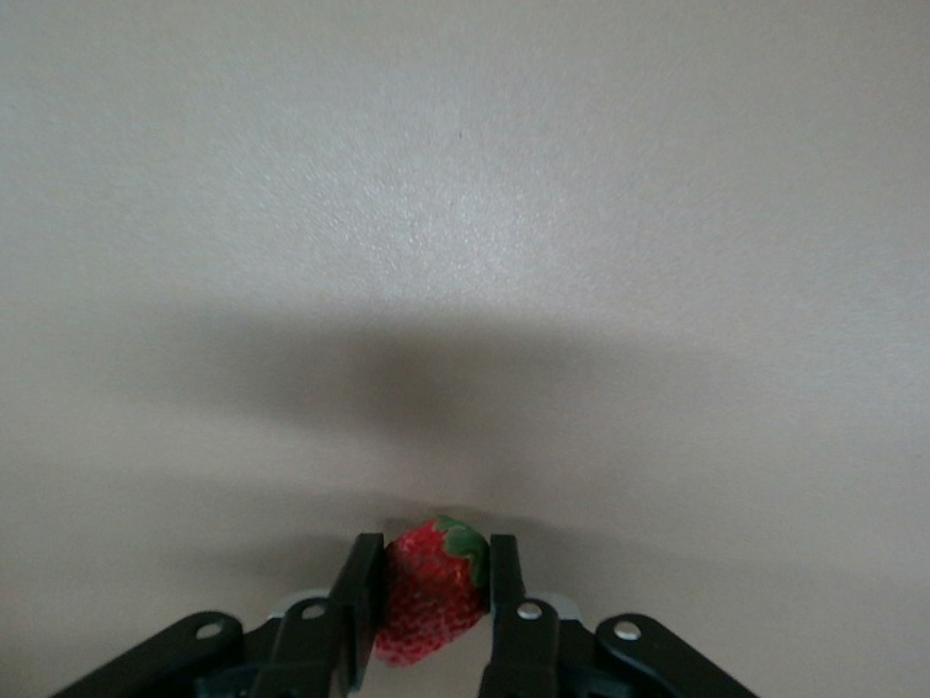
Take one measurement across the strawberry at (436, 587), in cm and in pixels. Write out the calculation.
True span ≈ 3.5 cm
Endpoints: (428, 655), (445, 519)
Apparent span = √((445 - 428)² + (655 - 519)²) = 137 px
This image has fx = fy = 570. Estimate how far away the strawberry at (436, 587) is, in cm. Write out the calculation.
Depth = focal length × true span / apparent span = 570 × 3.5 / 137 = 14.6 cm
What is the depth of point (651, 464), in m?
0.169
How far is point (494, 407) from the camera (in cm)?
16.4
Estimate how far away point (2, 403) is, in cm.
15.8
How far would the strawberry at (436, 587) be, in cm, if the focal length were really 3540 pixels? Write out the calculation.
Depth = focal length × true span / apparent span = 3540 × 3.5 / 137 = 90.4 cm
